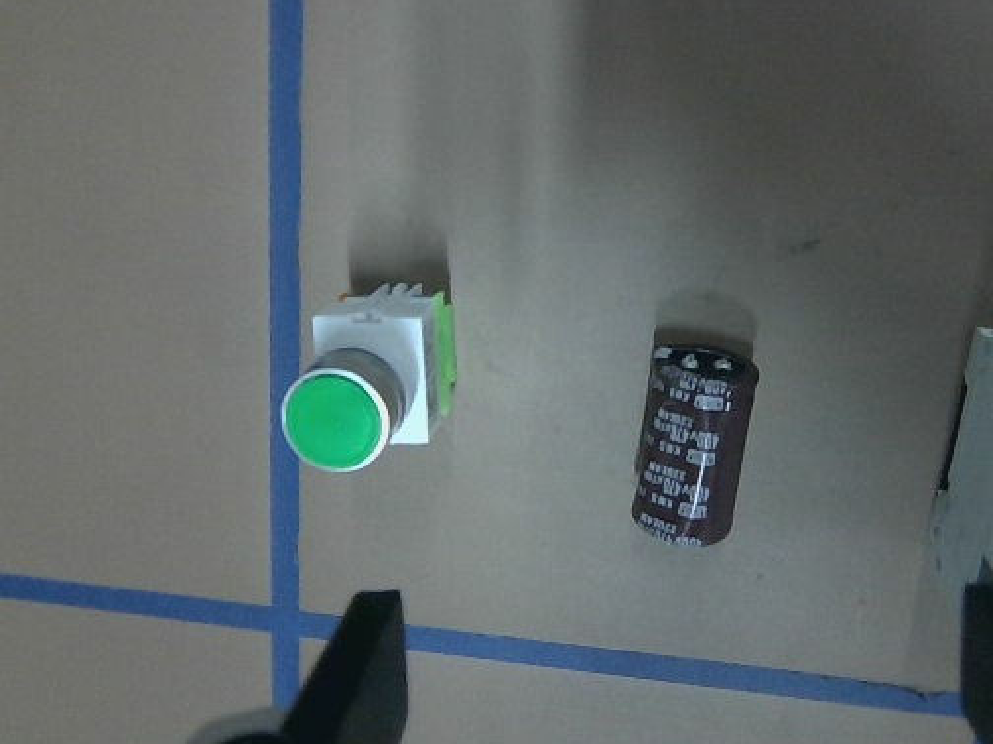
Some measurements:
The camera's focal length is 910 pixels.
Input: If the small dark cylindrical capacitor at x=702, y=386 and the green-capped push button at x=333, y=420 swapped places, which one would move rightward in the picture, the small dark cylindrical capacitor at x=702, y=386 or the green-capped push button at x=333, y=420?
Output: The green-capped push button
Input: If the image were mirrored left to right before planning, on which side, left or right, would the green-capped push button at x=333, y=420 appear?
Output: Right
